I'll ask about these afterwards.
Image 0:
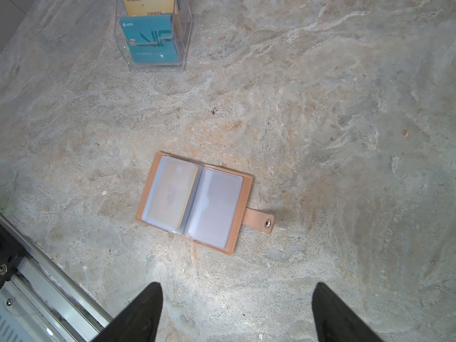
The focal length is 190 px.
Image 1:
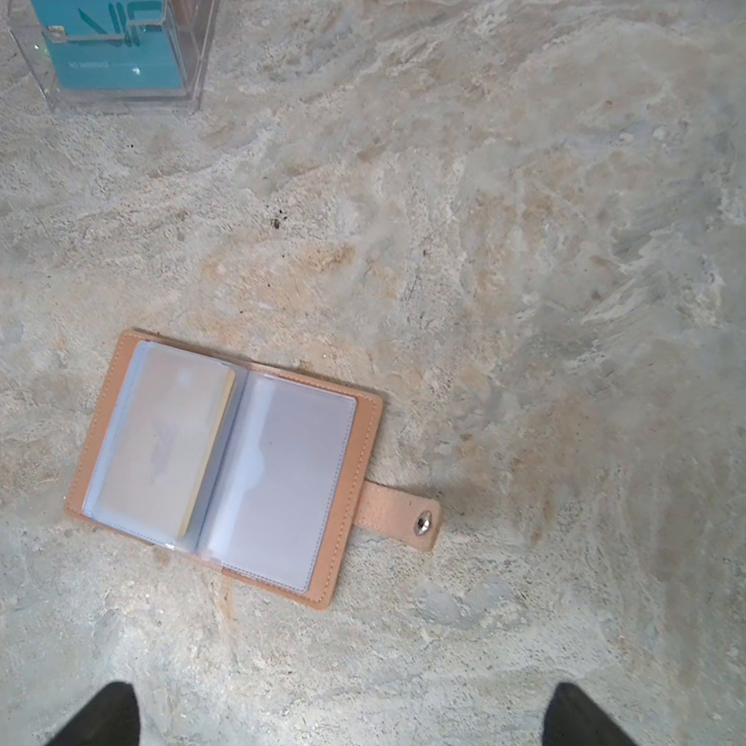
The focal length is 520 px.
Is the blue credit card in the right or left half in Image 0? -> left
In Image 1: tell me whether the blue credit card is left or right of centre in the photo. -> left
